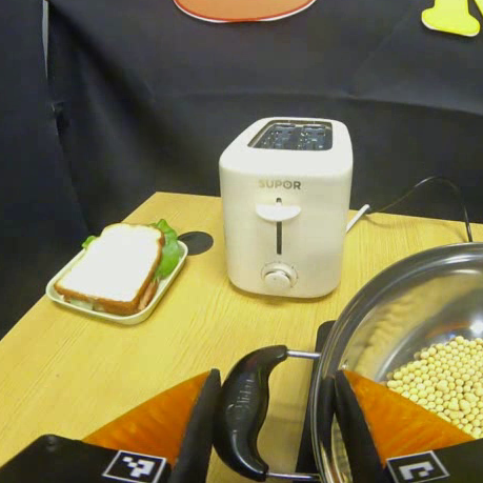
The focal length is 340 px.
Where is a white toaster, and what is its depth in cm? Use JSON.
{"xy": [287, 158], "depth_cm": 27.7}
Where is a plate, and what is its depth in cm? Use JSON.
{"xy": [138, 316], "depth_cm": 28.5}
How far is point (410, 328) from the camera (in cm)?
21.3
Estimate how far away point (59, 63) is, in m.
0.457
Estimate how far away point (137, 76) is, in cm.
50.3
